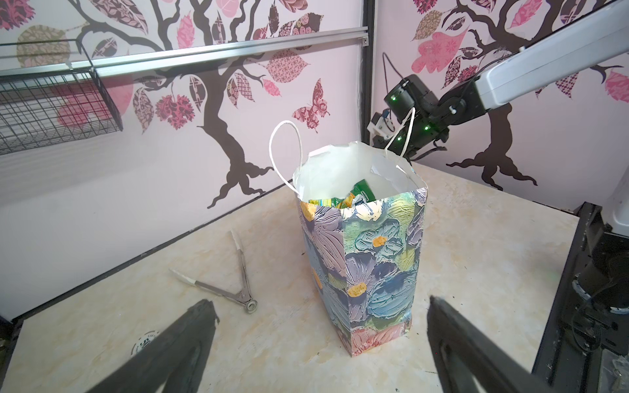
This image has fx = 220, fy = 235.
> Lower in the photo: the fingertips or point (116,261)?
the fingertips
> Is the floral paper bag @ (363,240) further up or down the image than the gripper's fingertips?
up
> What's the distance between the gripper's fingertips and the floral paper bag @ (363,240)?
17.7cm
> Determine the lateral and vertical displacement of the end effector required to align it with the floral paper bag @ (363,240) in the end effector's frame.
5.7cm right / 8.3cm down
